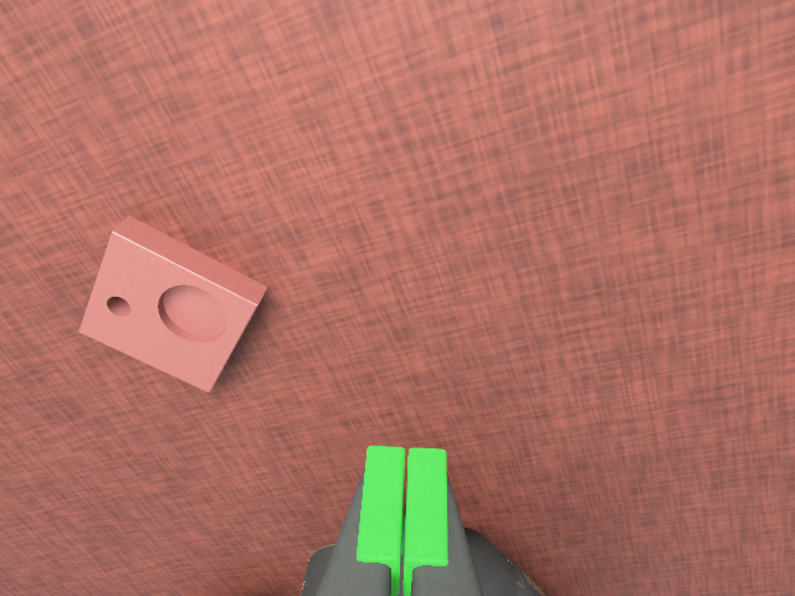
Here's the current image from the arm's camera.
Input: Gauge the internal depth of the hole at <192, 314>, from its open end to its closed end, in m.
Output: 0.005
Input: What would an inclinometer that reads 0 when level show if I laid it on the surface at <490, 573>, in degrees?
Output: 83
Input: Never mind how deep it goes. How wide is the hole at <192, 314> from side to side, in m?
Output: 0.029
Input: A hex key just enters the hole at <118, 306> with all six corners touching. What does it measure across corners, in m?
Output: 0.010
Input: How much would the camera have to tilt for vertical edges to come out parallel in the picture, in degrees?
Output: 56
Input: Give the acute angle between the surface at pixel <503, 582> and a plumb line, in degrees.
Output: 8
